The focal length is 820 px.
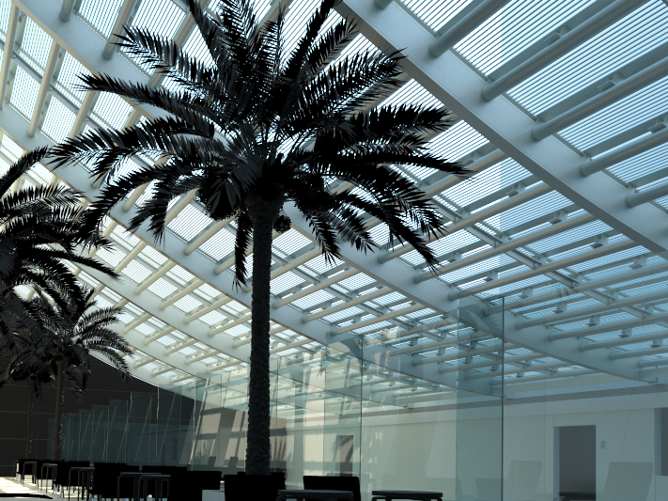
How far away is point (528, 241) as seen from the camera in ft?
48.5

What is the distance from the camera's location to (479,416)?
7.45m

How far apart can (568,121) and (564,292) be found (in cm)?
510

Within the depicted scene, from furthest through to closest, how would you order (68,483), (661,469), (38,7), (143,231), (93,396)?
(93,396) > (143,231) > (68,483) > (38,7) > (661,469)

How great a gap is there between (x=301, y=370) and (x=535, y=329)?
5218mm

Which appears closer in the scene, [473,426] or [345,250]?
[473,426]

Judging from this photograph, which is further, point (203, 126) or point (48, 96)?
point (48, 96)

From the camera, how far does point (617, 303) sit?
21.4 feet

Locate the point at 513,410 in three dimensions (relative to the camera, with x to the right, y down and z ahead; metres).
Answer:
(1.65, 1.46, 7.43)

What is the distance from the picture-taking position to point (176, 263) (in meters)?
22.4

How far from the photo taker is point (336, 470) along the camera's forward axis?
9.76 metres

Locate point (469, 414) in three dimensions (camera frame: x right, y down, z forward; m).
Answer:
(1.24, 1.49, 7.40)

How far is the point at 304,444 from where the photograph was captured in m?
11.5

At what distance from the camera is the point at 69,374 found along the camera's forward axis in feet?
117

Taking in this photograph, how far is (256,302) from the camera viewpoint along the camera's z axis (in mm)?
10395

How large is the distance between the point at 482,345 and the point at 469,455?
1033 millimetres

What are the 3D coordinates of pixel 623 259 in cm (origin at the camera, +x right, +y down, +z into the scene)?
(526, 20, 1526)

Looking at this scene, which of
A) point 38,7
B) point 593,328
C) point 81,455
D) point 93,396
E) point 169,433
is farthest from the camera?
point 93,396

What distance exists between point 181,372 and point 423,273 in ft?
71.5

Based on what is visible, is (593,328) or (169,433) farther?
(169,433)

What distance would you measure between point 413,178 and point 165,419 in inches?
292

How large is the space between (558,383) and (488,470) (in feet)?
3.55

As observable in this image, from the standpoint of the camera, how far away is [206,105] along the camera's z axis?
11575mm
